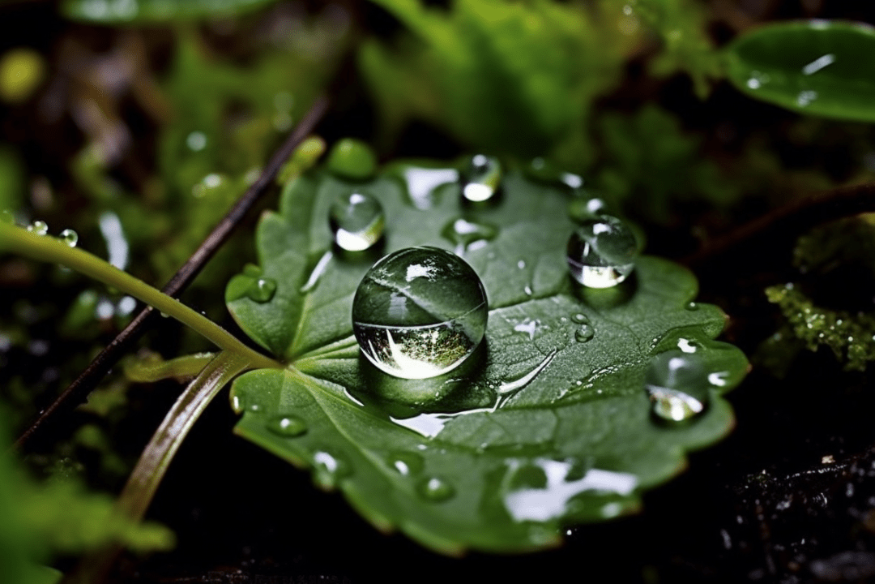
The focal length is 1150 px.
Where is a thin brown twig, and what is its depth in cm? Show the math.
Pixel: (177, 279)
Opposite edges: (19, 448), (326, 98)
Size in the image = sqrt((326 - 19)**2 + (448 - 98)**2) = 466 px
Physical size ~ 2.4 cm
Depth = focal length * physical size / size in the image = 1150 * 2.4 / 466 = 5.9 cm
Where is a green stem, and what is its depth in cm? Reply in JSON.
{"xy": [121, 282], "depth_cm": 5.3}
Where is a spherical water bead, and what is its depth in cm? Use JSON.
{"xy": [420, 312], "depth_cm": 5.3}
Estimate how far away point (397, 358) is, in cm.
5.4
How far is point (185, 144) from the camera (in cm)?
7.7
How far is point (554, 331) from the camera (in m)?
0.056
